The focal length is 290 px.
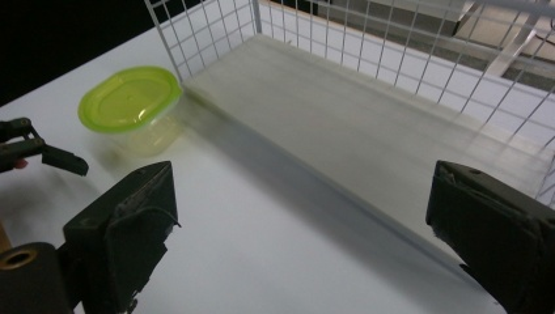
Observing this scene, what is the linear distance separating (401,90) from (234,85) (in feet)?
0.664

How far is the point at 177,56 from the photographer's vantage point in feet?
1.454

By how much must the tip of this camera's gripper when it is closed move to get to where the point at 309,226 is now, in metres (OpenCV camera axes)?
(0.021, 0.057, 0.145)

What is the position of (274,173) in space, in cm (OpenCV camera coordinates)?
(-0.3, 1.7, 29.6)

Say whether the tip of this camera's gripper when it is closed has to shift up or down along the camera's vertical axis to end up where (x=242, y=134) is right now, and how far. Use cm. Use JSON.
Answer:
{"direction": "up", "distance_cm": 3.3}

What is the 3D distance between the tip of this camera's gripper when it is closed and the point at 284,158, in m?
0.193

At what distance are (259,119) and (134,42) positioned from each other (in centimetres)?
32.6

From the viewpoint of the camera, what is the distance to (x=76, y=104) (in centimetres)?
40.2

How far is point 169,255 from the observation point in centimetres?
25.3

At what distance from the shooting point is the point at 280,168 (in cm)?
29.9

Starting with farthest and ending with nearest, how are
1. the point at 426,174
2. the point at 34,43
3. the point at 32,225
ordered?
the point at 34,43 → the point at 32,225 → the point at 426,174

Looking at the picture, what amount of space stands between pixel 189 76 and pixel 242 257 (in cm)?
27.7

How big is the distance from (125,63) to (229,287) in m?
0.397

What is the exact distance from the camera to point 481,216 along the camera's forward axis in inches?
2.79

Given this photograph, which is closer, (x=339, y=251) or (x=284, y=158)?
(x=339, y=251)

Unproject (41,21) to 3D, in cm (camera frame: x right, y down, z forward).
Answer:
(-67.6, -38.8, 81.2)

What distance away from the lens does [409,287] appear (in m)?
0.219

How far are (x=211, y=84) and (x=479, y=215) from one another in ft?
1.147

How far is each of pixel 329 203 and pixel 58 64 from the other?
102.6 cm

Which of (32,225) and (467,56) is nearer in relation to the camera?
(32,225)

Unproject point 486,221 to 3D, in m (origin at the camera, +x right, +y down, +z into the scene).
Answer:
(0.052, 0.016, 0.070)

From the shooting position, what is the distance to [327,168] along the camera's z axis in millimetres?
274

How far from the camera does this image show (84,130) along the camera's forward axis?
365mm

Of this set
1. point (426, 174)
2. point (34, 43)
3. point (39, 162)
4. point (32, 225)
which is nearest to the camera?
point (426, 174)

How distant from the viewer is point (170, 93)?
29.7 cm

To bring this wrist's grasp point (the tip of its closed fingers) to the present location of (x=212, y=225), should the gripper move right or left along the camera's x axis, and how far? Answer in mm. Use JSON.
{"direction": "left", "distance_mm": 69}

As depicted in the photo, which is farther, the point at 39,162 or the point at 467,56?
the point at 467,56
